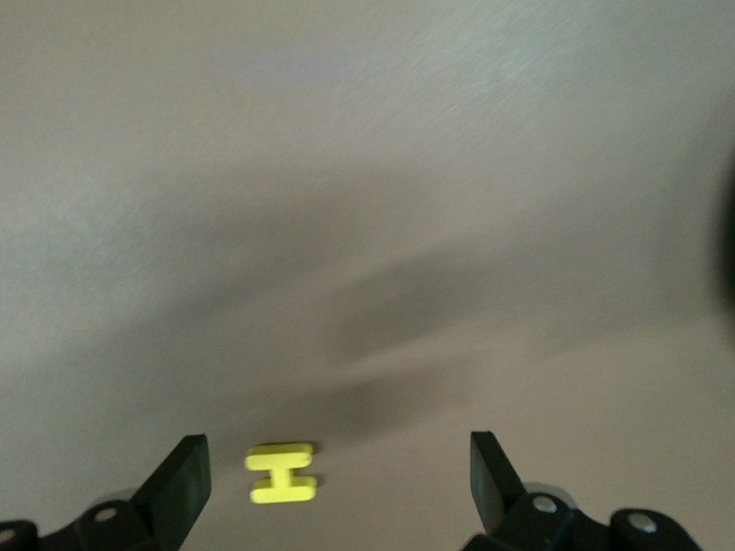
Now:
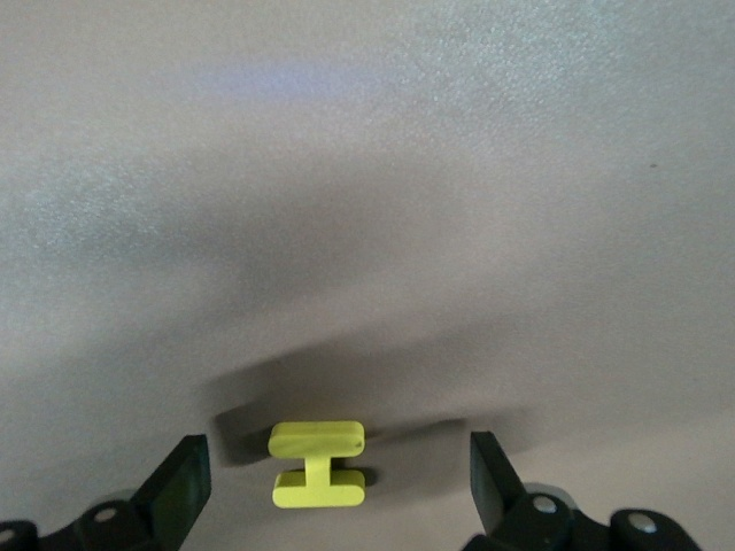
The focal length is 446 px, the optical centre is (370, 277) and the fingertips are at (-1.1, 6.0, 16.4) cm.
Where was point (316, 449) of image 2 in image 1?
[278, 463]
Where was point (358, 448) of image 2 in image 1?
[307, 461]
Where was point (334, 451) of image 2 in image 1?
[291, 464]
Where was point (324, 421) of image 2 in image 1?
[284, 444]
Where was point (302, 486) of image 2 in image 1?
[271, 487]
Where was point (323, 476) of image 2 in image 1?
[285, 481]
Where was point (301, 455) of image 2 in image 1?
[268, 467]
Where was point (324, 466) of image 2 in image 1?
[285, 474]
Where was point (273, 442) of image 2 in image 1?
[248, 460]
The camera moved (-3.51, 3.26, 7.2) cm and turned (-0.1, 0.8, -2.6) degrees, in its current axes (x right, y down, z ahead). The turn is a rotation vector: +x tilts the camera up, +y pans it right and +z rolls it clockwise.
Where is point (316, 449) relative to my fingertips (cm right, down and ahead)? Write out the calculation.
In image 1: (278, 463)
Lens distortion: small
Without the rotation = (278, 463) rotated by (0.1, -0.8, 2.6) degrees = (263, 458)
Shift in x = 263 − 316 = -53 px
Pixels from centre = 263 − 370 = -107 px
Depth = (focal length × move right − pixels from centre × move ahead) ÷ shift = (446 × (-3.51) − (-107) × 7.2) ÷ (-53) = (-1565.46 − (-770.4)) ÷ (-53) = -795.06 ÷ (-53) = 15.0 cm
Right of the camera = (x − centre x) × depth ÷ focal length = (316 − 370) × 15.0 ÷ 446 = -1.8 cm
Down from the camera = (y − centre y) × depth ÷ focal length = (449 − 277) × 15.0 ÷ 446 = 5.8 cm
Offset = (right, down, depth) − fingertips = (-1.8, 5.8, 15.0) − (-1.1, 6.0, 16.4) = (-0.7, -0.2, -1.4) cm
Between the fingers? yes
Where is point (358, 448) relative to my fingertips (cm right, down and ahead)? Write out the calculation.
In image 1: (307, 461)
Lens distortion: small
Without the rotation = (307, 461) rotated by (0.1, -0.8, 2.6) degrees = (292, 457)
Shift in x = 292 − 358 = -66 px
Pixels from centre = 292 − 370 = -78 px
Depth = (focal length × move right − pixels from centre × move ahead) ÷ shift = (446 × (-3.51) − (-78) × 7.2) ÷ (-66) = (-1565.46 − (-561.6)) ÷ (-66) = -1003.86 ÷ (-66) = 15.2 cm
Right of the camera = (x − centre x) × depth ÷ focal length = (358 − 370) × 15.2 ÷ 446 = -0.4 cm
Down from the camera = (y − centre y) × depth ÷ focal length = (448 − 277) × 15.2 ÷ 446 = 5.8 cm
Offset = (right, down, depth) − fingertips = (-0.4, 5.8, 15.2) − (-1.1, 6.0, 16.4) = (0.7, -0.2, -1.2) cm
Between the fingers? yes
